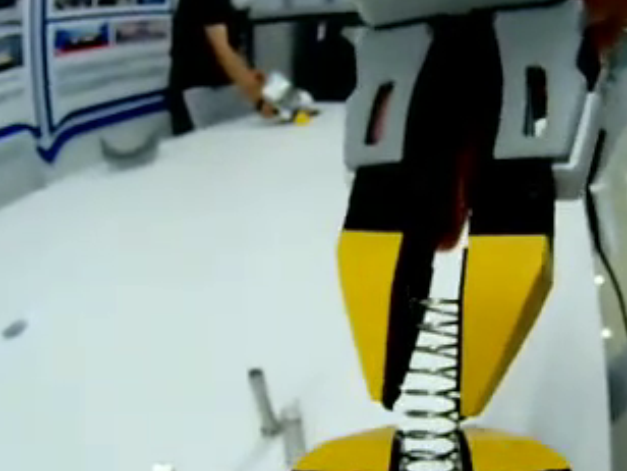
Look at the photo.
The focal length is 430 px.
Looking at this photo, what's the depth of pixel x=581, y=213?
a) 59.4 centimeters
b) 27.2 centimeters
a)
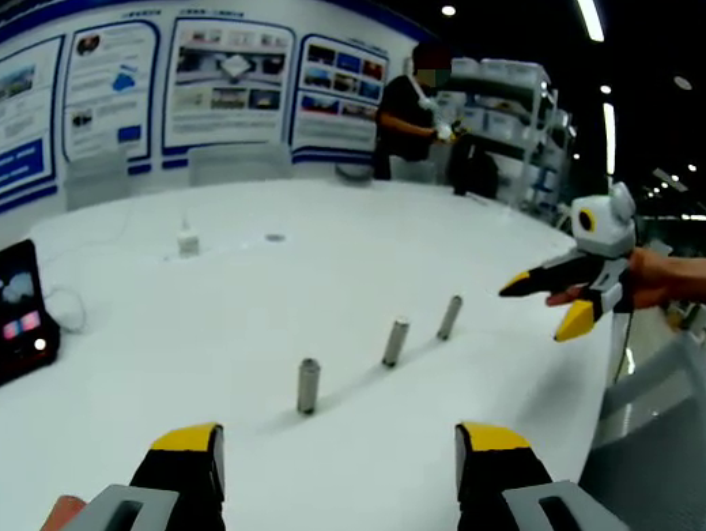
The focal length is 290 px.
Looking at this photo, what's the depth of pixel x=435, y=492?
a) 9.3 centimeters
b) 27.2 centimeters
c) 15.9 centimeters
c)
